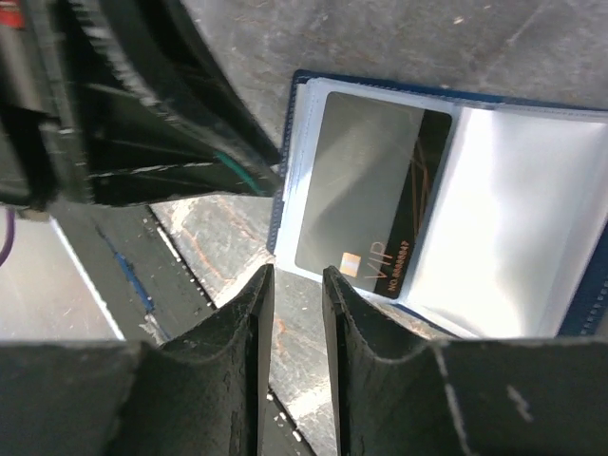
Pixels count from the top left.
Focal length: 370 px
Operator: Distance of the spot at pixel column 338, row 392 from the lens? Report lengths in cm. Answer in JSON.
Robot: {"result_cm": 9.7}
Operator: Tell me the distance from the viewpoint to the spot at pixel column 314, row 74. Report lengths in cm. Answer in JSON.
Robot: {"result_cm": 19.1}
Operator: closest to cam between the spot at pixel column 484, row 221 and the spot at pixel column 32, row 21? Answer in JSON.
Robot: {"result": "spot at pixel column 32, row 21"}
